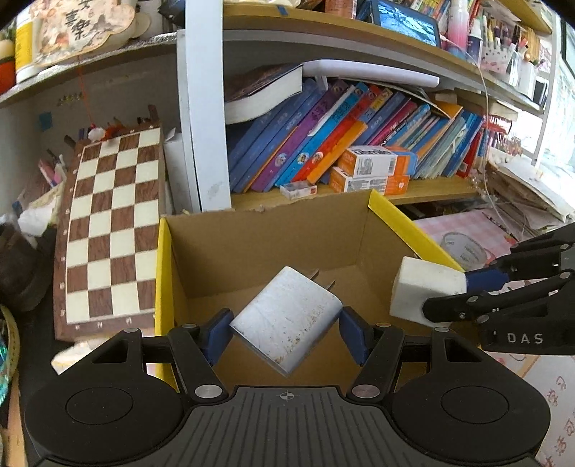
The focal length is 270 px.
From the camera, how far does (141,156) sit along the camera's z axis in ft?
0.975

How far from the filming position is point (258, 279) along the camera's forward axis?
1.059 ft

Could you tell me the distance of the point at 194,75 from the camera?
0.228m

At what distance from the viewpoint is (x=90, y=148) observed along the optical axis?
11.36 inches

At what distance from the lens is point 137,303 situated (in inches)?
9.12

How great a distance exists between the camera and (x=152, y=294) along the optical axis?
23.8 centimetres

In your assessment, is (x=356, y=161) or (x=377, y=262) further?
(x=356, y=161)

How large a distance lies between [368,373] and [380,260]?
0.840 feet

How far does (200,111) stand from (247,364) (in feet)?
0.893

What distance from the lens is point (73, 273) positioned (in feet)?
0.739

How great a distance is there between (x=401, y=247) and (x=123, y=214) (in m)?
0.311

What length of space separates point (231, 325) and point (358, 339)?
0.065 m

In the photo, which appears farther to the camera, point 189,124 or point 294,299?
point 189,124

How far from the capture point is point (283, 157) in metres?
0.417

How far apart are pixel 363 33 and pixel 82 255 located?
18.22 inches

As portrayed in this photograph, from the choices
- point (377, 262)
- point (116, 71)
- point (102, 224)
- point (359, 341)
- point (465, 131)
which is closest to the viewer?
point (359, 341)

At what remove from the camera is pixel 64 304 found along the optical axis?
0.210 meters

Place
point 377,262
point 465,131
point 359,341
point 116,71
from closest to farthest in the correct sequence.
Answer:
1. point 359,341
2. point 377,262
3. point 116,71
4. point 465,131

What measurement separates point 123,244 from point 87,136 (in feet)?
1.107

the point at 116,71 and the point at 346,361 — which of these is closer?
the point at 346,361

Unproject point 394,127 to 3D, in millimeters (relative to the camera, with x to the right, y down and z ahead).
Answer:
(198, -226, 440)

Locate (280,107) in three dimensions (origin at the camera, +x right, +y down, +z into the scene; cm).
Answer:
(-1.3, -21.6, 37.2)

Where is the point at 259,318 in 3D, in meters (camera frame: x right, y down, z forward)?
(-0.015, 0.036, 0.135)
